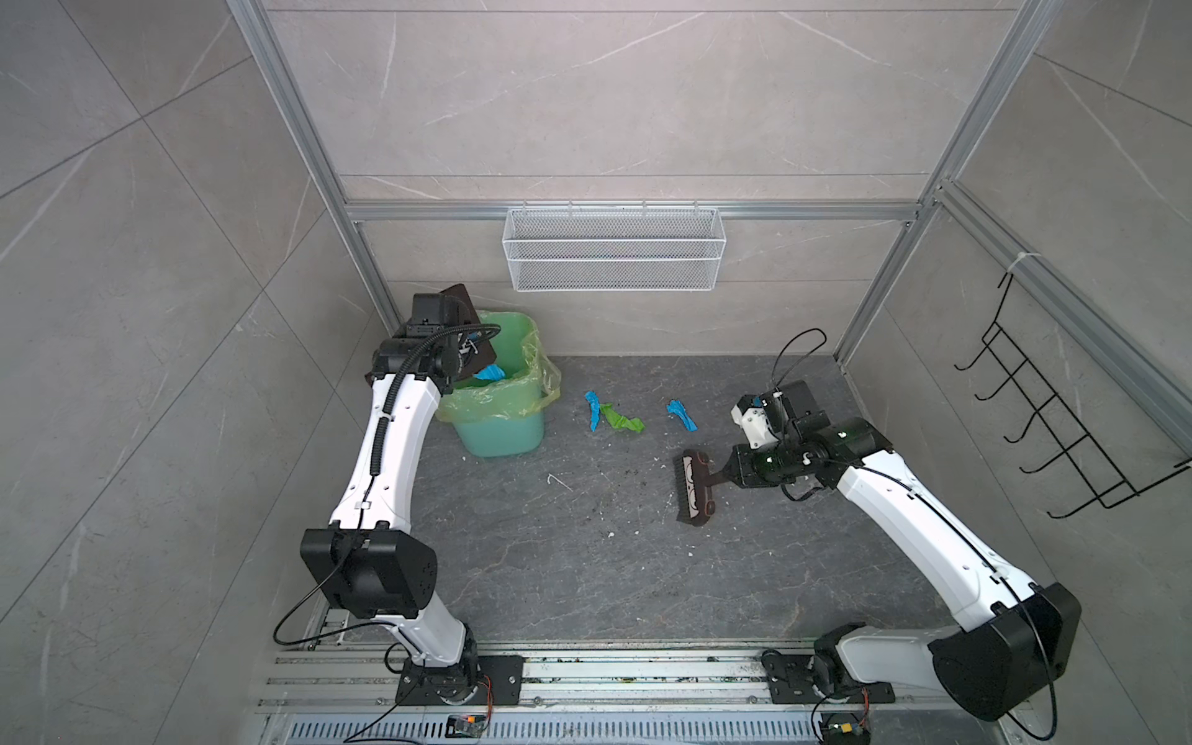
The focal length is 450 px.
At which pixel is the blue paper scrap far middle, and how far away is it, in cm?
(676, 406), 110.7 cm
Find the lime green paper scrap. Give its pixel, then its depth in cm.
(632, 423), 106.9 cm
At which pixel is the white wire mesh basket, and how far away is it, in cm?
(544, 250), 91.3 cm
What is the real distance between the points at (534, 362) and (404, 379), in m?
0.358
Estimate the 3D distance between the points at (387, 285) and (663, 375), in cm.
72.3
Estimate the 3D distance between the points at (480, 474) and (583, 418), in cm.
27.3
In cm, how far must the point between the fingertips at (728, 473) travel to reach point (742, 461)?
10.9
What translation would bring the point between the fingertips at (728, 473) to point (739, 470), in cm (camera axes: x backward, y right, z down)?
10.7, -1.2, -2.2
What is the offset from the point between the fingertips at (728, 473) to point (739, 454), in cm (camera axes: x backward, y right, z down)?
10.1, -1.1, -4.7
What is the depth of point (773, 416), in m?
0.630
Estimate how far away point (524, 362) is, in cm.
87.6
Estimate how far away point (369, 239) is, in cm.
101.0
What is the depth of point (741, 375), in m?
1.201
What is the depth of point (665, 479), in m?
0.998
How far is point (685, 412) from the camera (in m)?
1.095
